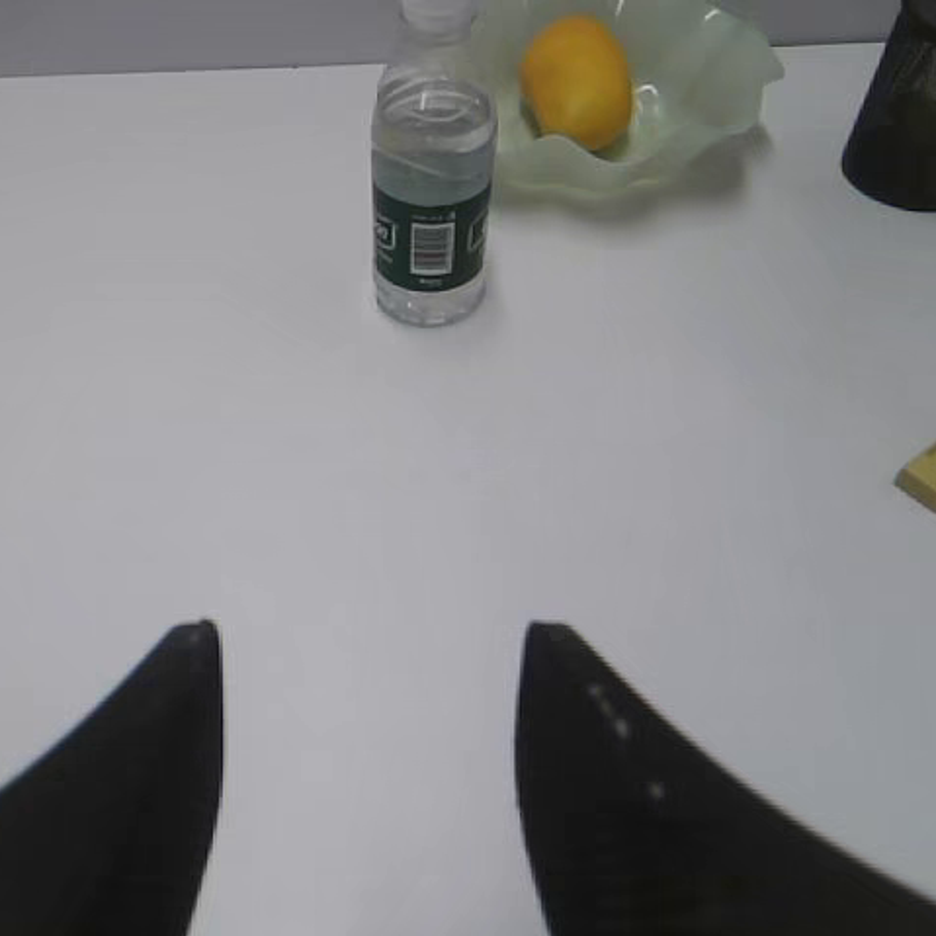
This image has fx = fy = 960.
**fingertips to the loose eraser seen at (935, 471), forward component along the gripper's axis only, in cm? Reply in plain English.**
For the fingertips to be even with the loose eraser seen at (935, 471), the arm must advance 28.2 centimeters.

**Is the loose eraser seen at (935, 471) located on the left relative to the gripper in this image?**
no

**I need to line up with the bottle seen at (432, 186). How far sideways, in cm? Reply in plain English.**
The side-to-side move that centers the gripper on the bottle seen at (432, 186) is 3.6 centimeters to the right.

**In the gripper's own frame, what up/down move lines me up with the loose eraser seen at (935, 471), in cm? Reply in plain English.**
For the arm to point straight at the loose eraser seen at (935, 471), its up/down shift in the gripper frame is 9.2 centimeters down.

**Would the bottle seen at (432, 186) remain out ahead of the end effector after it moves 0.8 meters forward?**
no

